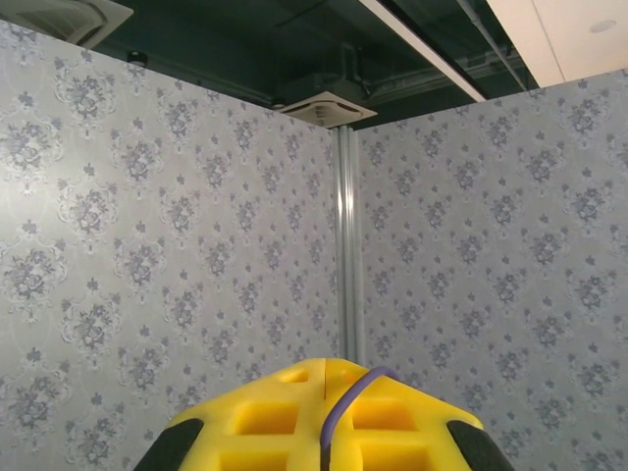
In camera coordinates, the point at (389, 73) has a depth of 3.685m.
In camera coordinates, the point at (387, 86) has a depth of 3.717m.
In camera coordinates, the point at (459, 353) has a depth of 0.681m.
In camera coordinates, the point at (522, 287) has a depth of 0.617m.
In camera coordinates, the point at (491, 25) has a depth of 2.879m.
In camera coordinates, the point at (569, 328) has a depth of 0.579m.
